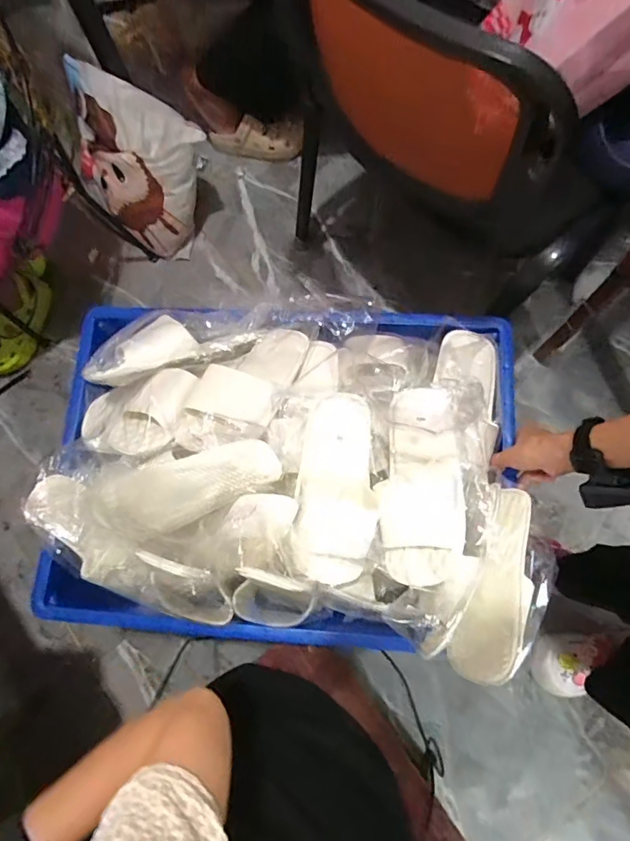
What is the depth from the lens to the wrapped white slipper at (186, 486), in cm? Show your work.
Edge pixels: (92, 510), (281, 464)
Actual size across the line of sight ≈ 23.7 cm
Size in the image = √((281 − 92)² + (510 − 464)²) = 195 px
Focal length ≈ 470 px
Depth = focal length × actual size ÷ size in the image = 470 × 23.7 ÷ 195 = 57.1 cm
